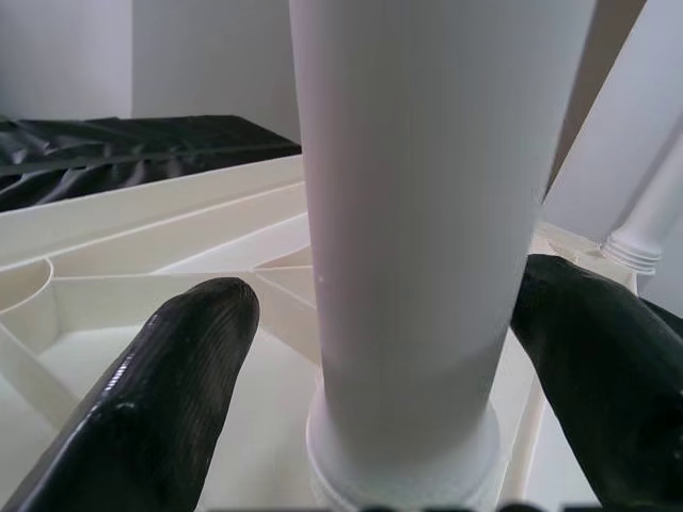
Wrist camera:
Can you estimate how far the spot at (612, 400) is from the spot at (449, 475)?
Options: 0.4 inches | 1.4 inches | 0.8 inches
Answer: 1.4 inches
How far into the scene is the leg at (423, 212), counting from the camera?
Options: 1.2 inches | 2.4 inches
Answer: 2.4 inches
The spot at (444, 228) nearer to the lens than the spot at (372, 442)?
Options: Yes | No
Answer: Yes
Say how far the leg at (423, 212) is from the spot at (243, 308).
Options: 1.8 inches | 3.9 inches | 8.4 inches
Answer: 1.8 inches
